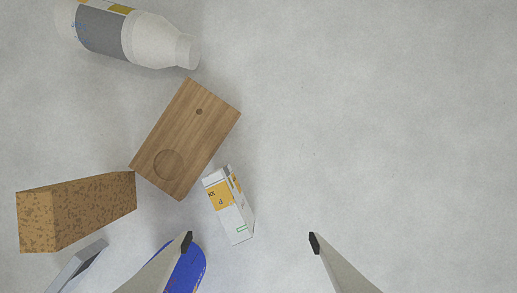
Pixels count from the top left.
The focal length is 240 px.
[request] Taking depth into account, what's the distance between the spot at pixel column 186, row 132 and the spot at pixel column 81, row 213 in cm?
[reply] 10.3 centimeters
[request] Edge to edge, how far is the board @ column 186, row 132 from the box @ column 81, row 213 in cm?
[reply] 0.6 centimeters
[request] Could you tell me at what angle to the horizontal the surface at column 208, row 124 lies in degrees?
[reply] 0°
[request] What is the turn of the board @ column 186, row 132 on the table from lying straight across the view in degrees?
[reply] 56°
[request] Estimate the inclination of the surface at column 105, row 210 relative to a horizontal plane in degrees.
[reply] 90°
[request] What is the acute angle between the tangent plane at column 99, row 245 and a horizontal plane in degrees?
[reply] 90°
